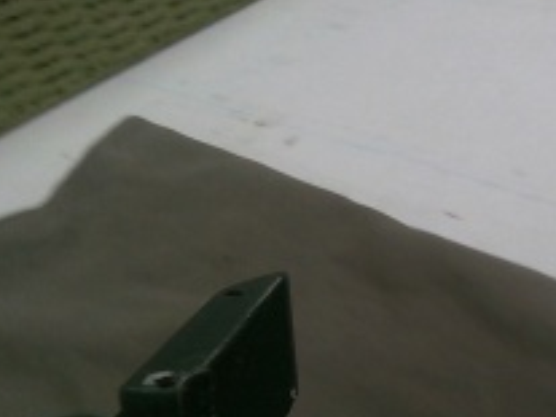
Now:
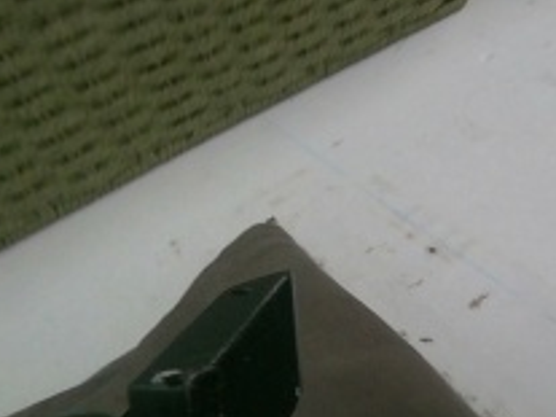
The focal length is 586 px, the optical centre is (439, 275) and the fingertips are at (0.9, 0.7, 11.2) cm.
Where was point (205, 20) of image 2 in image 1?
out of view
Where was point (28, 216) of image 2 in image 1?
out of view
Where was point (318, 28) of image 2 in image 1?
[156, 6]
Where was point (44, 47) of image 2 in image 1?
out of view
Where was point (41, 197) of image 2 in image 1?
out of view
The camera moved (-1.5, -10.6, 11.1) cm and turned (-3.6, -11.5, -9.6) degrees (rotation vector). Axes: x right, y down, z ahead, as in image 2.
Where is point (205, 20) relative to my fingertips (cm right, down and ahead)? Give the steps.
In image 1: out of view, so can't triangulate
Depth ~ 27.6 cm
Right of the camera = (x - centre x) * depth / focal length = (205 - 439) * 27.6 / 586 = -11.0 cm
Down from the camera = (y - centre y) * depth / focal length = (20 - 275) * 27.6 / 586 = -12.0 cm
Offset = (right, down, depth) - fingertips = (-11.0, -12.0, 27.6) - (0.9, 0.7, 11.2) = (-11.9, -12.7, 16.4) cm
Between the fingers? no
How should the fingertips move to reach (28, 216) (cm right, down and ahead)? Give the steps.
In image 1: out of view, so can't triangulate
Depth ~ 26.6 cm
Right of the camera ~ -18.9 cm
Down from the camera ~ -2.7 cm
Offset = (right, down, depth) - fingertips = (-18.9, -2.7, 26.6) - (0.9, 0.7, 11.2) = (-19.8, -3.4, 15.4) cm
Between the fingers? no
